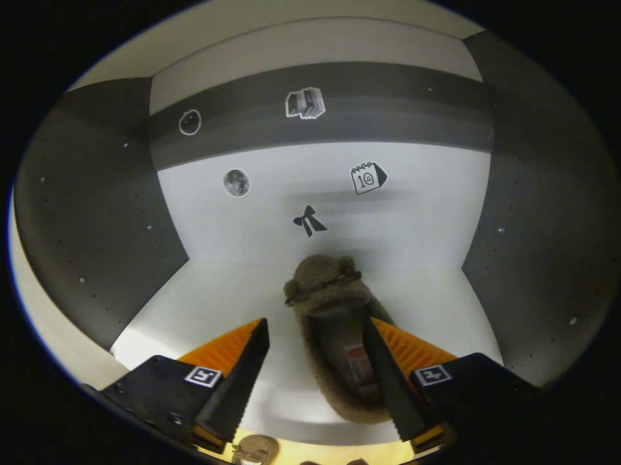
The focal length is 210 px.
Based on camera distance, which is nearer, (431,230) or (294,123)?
(294,123)

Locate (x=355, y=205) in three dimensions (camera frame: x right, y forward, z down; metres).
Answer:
(0.056, 0.251, -0.039)

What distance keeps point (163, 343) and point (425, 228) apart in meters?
0.396

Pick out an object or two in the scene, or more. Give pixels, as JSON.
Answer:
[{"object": "brown slipper", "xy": [331, 336]}]

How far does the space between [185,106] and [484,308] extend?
20.41 inches

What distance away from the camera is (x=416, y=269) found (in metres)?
0.285

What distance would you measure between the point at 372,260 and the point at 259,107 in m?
0.282

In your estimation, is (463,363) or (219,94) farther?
(219,94)

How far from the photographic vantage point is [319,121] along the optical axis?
204 mm

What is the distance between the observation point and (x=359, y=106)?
0.611 feet

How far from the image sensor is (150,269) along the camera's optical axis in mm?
264

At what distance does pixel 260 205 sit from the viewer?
27.5cm

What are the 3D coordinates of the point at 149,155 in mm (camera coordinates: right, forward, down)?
(-272, 245, -149)

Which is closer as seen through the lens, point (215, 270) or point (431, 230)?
point (431, 230)

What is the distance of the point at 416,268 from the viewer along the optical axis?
0.934 ft

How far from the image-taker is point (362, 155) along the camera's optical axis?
0.217 m

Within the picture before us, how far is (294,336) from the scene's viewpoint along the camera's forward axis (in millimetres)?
203

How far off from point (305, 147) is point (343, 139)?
1.77 inches
